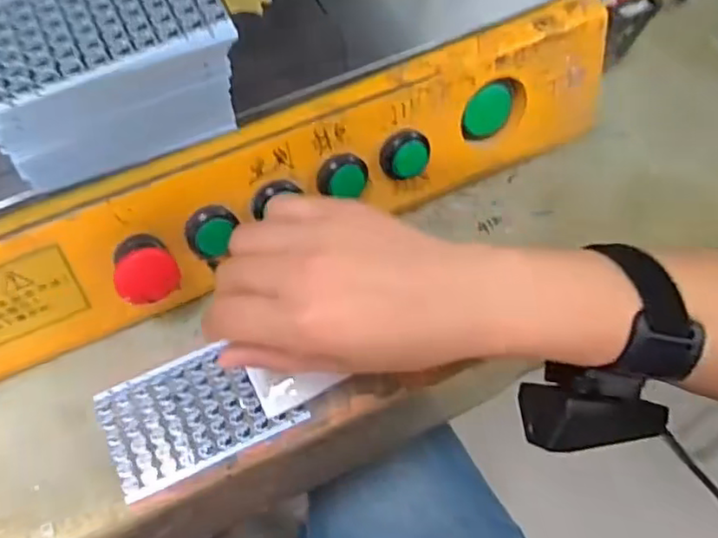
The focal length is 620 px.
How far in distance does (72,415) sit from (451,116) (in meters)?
0.30

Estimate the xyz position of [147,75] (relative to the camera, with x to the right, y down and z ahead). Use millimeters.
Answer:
(-99, -90, 272)

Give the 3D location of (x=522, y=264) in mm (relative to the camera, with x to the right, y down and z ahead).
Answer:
(71, -3, 300)

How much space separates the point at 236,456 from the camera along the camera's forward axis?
0.36 meters

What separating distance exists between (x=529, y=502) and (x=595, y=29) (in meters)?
0.70

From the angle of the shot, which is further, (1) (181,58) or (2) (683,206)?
(2) (683,206)

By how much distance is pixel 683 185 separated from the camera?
473 millimetres

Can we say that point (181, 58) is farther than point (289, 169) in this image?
No

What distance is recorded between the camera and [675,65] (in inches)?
20.14

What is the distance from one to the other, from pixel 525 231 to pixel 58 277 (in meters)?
0.30

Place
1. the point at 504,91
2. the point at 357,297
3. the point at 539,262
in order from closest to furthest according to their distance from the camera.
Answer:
the point at 357,297 → the point at 539,262 → the point at 504,91

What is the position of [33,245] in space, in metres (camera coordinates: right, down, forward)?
(-0.174, -0.012, 0.308)

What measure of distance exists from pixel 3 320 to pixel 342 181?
213 mm

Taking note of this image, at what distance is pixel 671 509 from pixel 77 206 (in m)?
0.77

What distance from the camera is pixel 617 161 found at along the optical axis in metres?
0.47

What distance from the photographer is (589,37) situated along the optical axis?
0.41 metres

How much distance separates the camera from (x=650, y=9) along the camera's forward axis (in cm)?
44.4

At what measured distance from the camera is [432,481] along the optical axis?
0.59m

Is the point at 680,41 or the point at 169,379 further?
the point at 680,41

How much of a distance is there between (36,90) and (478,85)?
26.2 centimetres

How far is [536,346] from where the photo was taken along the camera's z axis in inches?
12.08

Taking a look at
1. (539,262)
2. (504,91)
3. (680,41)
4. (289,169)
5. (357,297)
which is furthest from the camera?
(680,41)

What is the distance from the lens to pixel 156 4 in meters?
0.27
